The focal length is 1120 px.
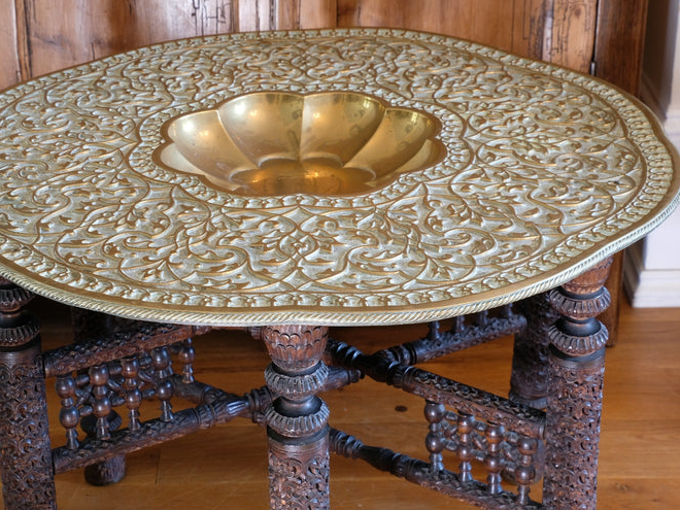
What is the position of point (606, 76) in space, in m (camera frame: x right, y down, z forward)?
(0.58, -0.39, 2.48)

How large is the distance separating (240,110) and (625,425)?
1.07 metres

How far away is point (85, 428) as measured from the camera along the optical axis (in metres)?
2.09

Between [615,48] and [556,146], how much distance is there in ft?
2.53

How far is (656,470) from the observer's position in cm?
225

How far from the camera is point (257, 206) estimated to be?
1.61 m

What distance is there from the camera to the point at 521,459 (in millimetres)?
1794

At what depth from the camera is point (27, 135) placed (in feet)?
6.03

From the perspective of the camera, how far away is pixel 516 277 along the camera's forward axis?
56.6 inches

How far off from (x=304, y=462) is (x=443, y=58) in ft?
2.95

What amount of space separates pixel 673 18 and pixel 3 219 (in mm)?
1699

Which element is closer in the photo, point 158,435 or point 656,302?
point 158,435

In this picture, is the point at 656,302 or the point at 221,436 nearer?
the point at 221,436

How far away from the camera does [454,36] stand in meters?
2.25

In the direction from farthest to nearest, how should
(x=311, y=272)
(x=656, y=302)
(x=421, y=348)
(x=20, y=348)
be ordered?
(x=656, y=302) > (x=421, y=348) > (x=20, y=348) > (x=311, y=272)

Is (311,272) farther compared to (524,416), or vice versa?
(524,416)

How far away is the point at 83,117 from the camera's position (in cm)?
190

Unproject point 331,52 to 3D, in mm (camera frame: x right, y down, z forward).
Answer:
(-17, -389, 2153)

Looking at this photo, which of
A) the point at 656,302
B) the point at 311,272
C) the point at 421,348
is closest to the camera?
the point at 311,272

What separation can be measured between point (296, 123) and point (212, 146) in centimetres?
17

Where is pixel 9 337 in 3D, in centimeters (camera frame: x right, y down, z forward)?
(-51, 13, 172)

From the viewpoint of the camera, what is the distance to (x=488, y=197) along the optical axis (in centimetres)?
163

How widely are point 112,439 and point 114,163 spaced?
1.53 feet
